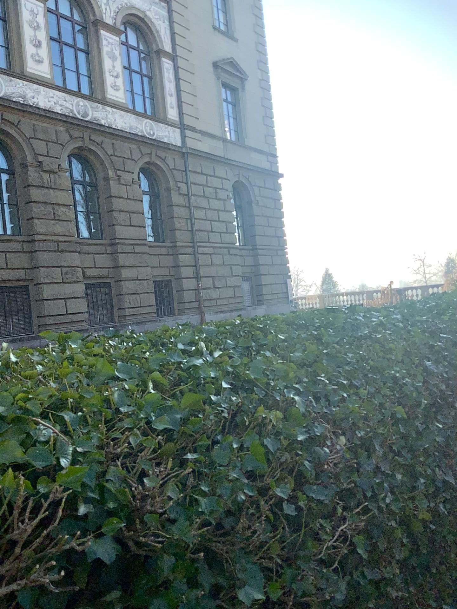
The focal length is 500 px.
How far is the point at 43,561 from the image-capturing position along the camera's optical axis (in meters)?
0.81

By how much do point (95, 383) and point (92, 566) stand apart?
366mm

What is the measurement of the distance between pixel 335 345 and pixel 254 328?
0.39 meters

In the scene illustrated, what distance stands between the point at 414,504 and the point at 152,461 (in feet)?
4.59

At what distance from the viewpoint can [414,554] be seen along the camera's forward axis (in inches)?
82.0

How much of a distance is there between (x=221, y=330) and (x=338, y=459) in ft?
2.46

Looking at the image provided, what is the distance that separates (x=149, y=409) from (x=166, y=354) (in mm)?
348

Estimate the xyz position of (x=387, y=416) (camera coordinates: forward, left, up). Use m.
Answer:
(1.90, -0.61, -0.45)

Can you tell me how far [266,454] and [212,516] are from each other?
1.21ft

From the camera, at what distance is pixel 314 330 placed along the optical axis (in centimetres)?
248

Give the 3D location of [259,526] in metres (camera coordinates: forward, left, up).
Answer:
(1.14, -0.07, -0.52)

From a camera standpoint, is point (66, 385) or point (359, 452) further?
point (359, 452)

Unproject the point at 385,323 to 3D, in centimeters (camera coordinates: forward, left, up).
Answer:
(301, -94, -15)

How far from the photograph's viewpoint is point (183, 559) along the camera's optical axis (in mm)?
983

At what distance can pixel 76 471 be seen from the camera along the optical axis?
0.88 m

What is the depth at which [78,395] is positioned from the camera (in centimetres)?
105

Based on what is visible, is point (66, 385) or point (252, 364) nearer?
point (66, 385)

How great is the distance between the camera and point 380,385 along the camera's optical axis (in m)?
2.06

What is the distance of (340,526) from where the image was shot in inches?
56.2

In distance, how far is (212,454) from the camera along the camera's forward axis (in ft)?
3.67

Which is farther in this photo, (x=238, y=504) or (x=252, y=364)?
(x=252, y=364)
